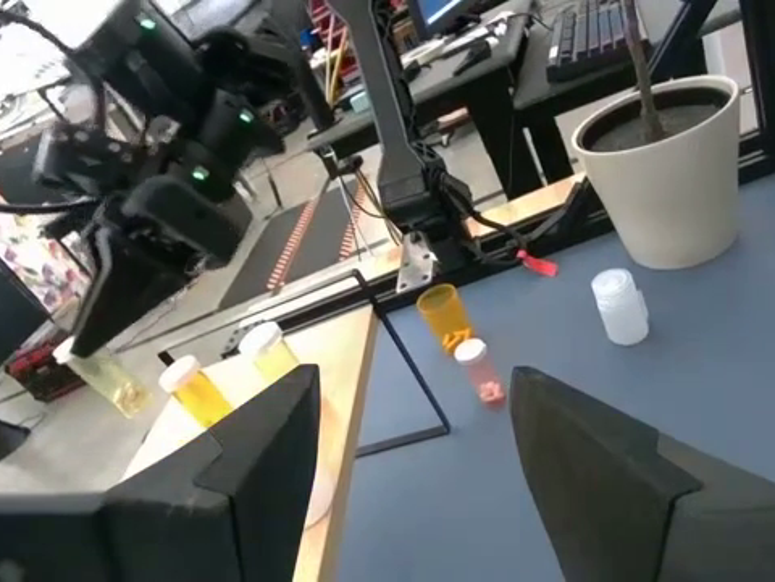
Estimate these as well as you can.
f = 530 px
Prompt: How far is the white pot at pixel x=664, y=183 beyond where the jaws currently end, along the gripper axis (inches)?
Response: 13.4 inches

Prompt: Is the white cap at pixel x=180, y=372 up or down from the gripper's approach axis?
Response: down

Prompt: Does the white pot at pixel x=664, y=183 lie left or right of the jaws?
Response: right

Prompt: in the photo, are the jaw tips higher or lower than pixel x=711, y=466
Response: higher

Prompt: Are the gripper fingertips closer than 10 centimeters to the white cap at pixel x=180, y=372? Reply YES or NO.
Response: NO

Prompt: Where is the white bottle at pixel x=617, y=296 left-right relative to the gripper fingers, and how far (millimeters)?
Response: right by 190 millimeters

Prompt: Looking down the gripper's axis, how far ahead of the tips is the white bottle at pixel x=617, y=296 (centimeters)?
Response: 30.1 centimeters

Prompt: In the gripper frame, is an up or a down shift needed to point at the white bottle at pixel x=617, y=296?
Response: down

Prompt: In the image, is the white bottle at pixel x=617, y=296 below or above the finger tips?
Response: above

